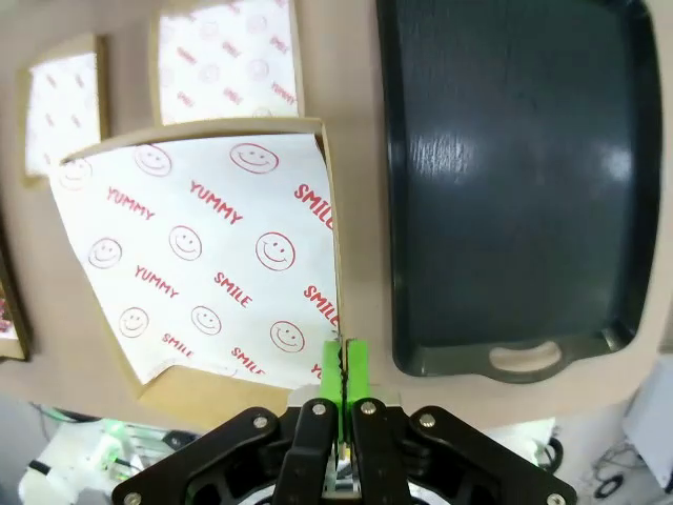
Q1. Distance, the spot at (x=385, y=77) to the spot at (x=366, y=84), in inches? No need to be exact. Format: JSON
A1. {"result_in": 1}

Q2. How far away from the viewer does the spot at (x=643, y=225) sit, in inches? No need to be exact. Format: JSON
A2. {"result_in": 12}

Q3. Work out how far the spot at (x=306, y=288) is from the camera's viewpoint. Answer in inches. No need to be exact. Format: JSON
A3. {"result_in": 6}

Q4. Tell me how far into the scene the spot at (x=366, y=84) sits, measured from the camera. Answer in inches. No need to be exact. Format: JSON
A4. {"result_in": 12}

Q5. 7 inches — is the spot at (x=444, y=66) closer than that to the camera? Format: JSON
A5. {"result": false}

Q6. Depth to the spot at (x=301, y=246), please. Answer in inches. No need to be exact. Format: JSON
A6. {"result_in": 6}

